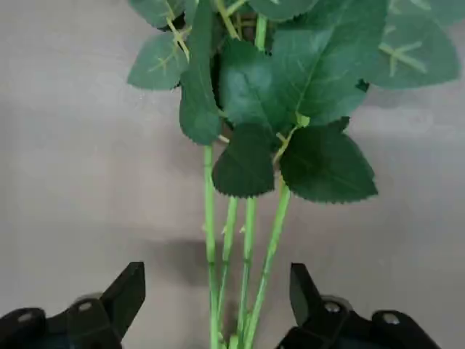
### Looking at the gripper, is the red flowers at pixel (247, 241) off to its left or its right?
A. left
B. right
B

### How far is it, along the gripper's heading, from the fingertips to the red flowers at pixel (247, 241)?
A. 3.1 centimeters
B. 1.8 centimeters
C. 9.9 centimeters
D. 5.6 centimeters
A

